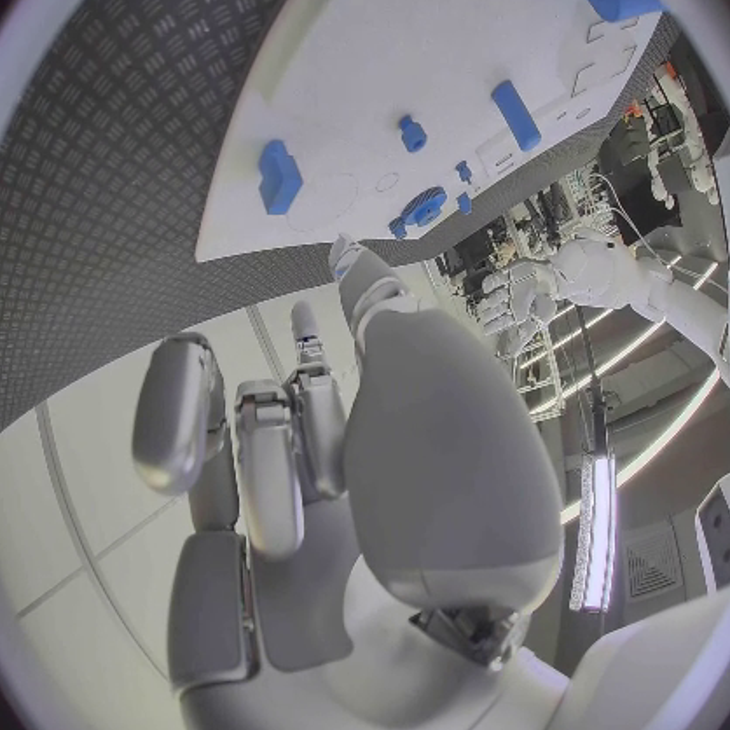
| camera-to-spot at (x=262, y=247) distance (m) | 0.188 |
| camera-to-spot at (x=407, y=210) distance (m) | 0.259 |
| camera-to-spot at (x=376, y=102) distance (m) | 0.093 |
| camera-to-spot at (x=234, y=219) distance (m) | 0.133 |
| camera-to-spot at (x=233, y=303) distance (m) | 0.264 |
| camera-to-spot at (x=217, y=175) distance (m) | 0.095 |
